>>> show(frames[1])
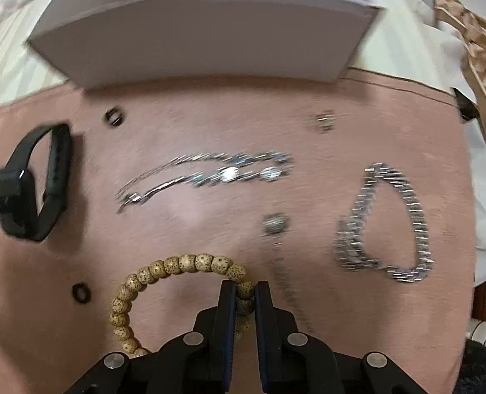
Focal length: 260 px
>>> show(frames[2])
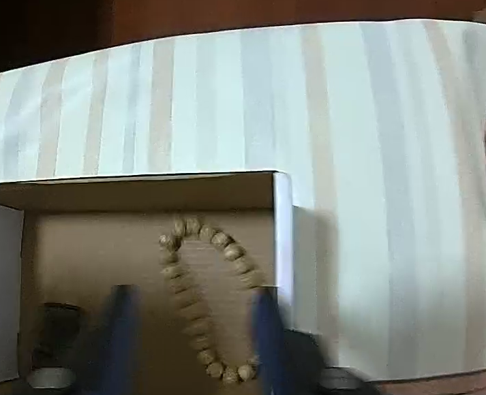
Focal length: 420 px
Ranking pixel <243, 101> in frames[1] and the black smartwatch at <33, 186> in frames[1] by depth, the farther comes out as pixel <243, 101> in frames[1].
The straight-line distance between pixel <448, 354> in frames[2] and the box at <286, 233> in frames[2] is 13 cm.
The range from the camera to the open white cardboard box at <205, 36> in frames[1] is 13 cm.
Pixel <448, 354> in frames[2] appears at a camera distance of 20 cm.
